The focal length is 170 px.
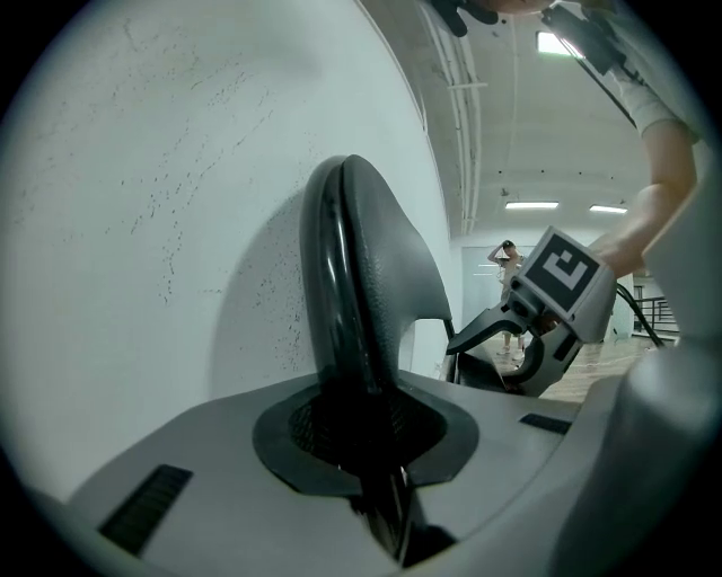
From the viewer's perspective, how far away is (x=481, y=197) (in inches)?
115.88

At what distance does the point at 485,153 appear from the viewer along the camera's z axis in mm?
2097

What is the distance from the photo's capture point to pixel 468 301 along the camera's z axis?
3415 millimetres

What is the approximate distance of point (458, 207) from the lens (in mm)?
2751

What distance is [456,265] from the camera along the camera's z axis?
361.6cm

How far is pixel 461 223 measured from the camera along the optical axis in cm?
319.9

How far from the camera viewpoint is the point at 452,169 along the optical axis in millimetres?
1961
